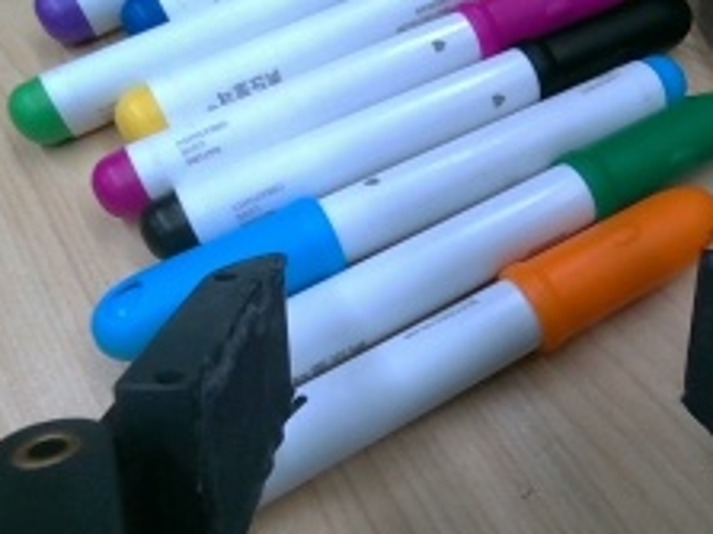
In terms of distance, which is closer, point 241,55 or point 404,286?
point 404,286

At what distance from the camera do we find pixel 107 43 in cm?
18.3

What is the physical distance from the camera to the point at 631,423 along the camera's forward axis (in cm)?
12.6

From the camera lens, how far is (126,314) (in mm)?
129

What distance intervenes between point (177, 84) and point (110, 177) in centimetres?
2.6

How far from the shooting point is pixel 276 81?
158 millimetres

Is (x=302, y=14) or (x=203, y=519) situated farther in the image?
(x=302, y=14)

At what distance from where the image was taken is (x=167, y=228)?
0.14m

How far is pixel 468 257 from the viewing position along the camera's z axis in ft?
0.43

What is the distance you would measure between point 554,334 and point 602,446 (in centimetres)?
2.3

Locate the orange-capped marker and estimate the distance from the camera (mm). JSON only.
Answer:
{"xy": [506, 324], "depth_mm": 122}

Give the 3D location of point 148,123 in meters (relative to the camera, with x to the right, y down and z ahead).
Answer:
(-0.044, -0.031, 0.154)

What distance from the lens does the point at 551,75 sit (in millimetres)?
151

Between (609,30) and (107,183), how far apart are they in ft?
0.38

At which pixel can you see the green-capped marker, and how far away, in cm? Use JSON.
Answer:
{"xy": [538, 209], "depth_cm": 13.3}

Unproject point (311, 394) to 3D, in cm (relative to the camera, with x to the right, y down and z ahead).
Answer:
(-0.7, 2.2, 12.1)

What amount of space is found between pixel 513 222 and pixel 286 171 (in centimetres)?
4.7

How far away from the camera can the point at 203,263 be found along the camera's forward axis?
0.433 feet

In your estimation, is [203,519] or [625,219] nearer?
[203,519]
